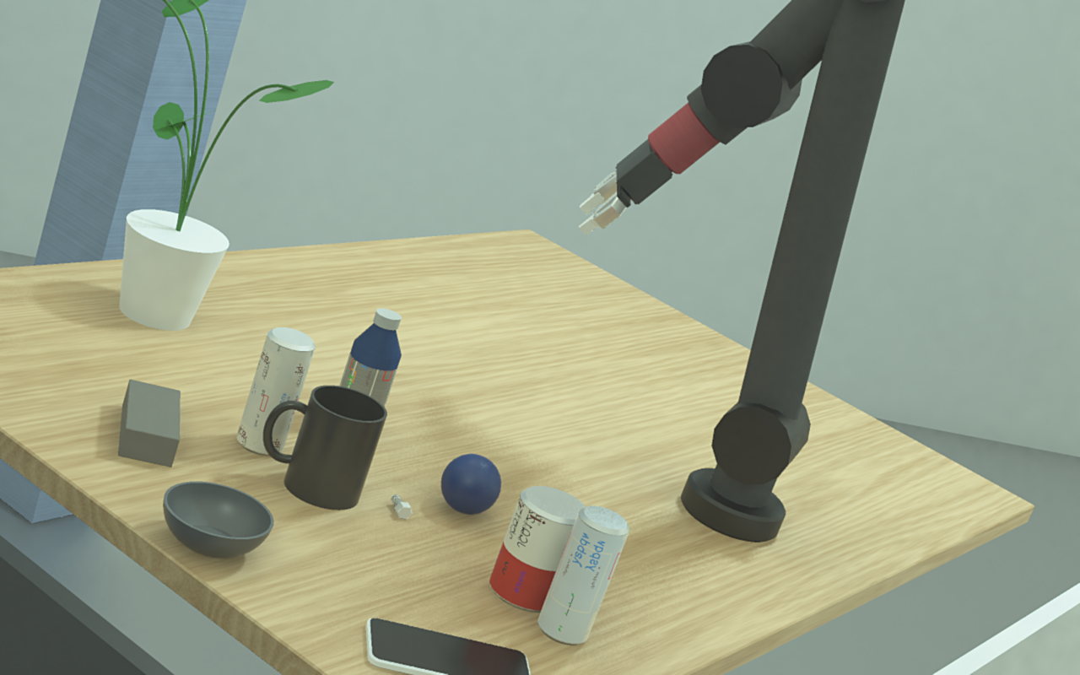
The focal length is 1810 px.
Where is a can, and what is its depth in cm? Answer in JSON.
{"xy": [533, 547], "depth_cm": 180.6}
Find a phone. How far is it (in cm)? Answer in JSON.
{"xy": [437, 652], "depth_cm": 168.2}
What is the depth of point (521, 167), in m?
4.698
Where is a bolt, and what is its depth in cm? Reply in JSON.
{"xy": [401, 507], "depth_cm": 192.6}
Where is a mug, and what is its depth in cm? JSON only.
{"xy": [330, 445], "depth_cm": 187.0}
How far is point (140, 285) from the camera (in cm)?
216.3
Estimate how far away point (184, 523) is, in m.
1.685
